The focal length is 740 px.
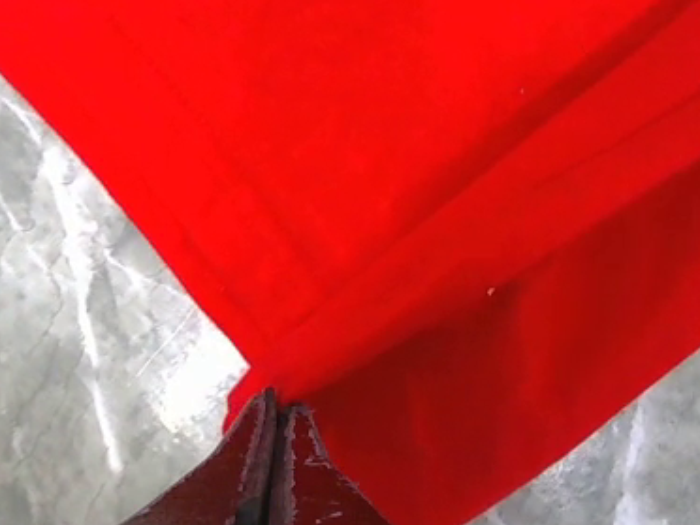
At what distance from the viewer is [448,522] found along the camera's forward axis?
17.3cm

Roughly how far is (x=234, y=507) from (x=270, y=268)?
0.297 feet

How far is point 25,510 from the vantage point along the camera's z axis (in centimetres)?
19.1

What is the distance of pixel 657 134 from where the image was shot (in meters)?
0.16

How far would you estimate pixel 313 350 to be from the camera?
172 millimetres

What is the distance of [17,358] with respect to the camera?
18.7 centimetres

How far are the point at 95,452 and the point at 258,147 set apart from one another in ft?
0.30

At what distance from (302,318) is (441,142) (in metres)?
0.05

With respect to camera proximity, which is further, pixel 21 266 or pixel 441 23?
pixel 21 266

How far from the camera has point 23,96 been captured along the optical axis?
0.587 feet

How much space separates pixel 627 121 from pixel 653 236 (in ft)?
0.08

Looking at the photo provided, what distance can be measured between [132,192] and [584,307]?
0.354ft

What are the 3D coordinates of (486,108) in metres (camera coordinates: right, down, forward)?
(0.029, -0.033, 0.162)

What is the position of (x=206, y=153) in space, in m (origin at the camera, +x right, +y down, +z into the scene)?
(-0.034, -0.025, 0.173)

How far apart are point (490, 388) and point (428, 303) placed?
0.03m

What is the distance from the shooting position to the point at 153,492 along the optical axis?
0.610ft

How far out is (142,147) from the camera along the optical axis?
0.17m

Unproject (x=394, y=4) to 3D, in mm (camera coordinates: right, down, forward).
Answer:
(9, -55, 164)

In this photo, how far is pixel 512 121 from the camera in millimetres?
162
